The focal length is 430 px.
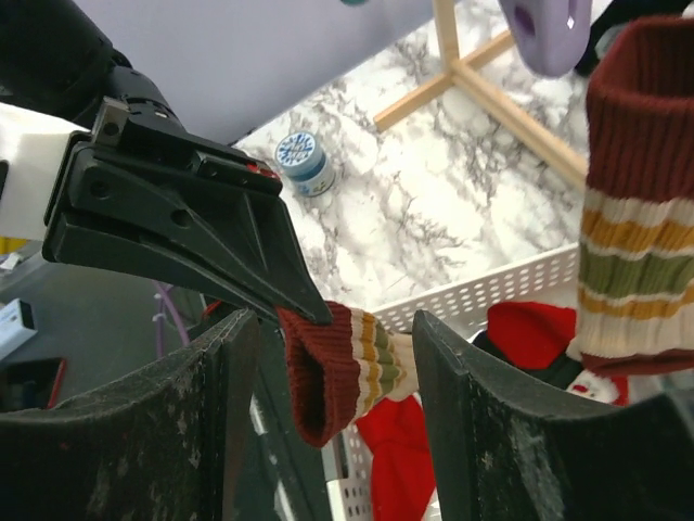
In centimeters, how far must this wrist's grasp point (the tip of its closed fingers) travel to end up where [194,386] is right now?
6.8

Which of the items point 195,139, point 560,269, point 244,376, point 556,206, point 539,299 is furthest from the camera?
point 556,206

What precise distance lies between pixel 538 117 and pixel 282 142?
0.348 metres

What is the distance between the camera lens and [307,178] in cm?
59.4

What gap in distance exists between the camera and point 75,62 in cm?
21.2

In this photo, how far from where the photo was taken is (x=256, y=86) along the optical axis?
73.2 cm

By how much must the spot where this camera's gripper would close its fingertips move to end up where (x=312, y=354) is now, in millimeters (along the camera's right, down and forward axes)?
(-10, 19, 31)

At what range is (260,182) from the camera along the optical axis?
8.92 inches

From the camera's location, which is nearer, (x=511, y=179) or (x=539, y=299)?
(x=539, y=299)

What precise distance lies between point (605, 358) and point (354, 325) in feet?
0.457

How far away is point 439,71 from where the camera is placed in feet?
2.156

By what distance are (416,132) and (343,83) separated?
188mm

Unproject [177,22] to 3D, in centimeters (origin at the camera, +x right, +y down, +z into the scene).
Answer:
(-25.0, -34.9, 60.8)

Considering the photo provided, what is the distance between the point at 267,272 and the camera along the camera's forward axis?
0.199m

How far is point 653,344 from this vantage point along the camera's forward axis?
21.0 centimetres

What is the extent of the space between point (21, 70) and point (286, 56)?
0.578 m

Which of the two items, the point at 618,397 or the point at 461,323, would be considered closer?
the point at 618,397

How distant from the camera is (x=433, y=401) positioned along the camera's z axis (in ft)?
0.357

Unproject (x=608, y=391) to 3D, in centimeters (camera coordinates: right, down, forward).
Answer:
(21.9, 10.8, 35.7)

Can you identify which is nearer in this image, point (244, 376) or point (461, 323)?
point (244, 376)

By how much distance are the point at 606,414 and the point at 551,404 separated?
2.8 centimetres

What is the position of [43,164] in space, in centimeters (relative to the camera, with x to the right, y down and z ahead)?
(-13.0, -4.2, 17.7)

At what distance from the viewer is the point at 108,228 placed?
181 mm

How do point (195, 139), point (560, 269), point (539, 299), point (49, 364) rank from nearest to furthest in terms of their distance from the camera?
point (195, 139), point (560, 269), point (539, 299), point (49, 364)

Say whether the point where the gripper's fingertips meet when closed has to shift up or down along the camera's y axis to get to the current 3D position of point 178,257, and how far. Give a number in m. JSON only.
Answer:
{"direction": "up", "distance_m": 0.022}

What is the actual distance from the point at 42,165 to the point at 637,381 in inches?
17.84

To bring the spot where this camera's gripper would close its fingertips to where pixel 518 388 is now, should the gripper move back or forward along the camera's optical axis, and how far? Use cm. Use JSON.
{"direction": "back", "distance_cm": 7.2}
